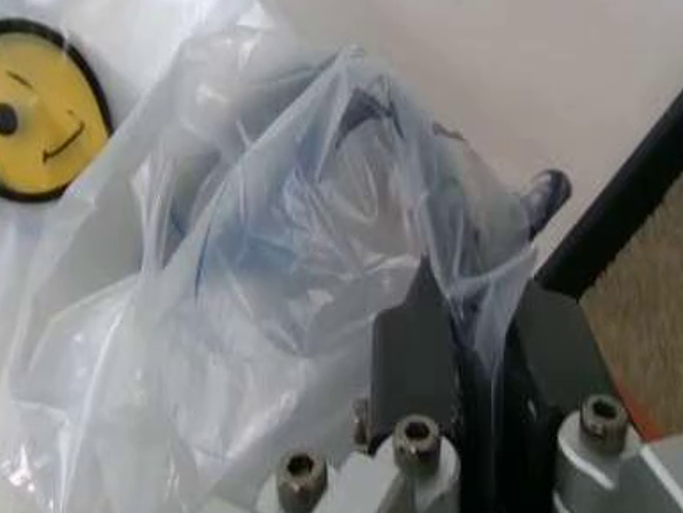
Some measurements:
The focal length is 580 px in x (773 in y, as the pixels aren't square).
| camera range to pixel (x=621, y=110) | 16.4 in. |
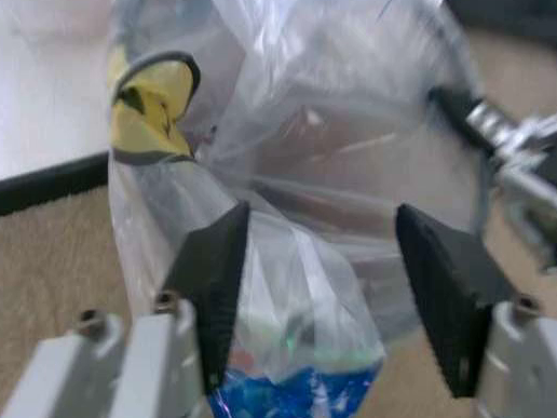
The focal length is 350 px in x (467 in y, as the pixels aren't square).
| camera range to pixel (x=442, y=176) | 9.8 in. |
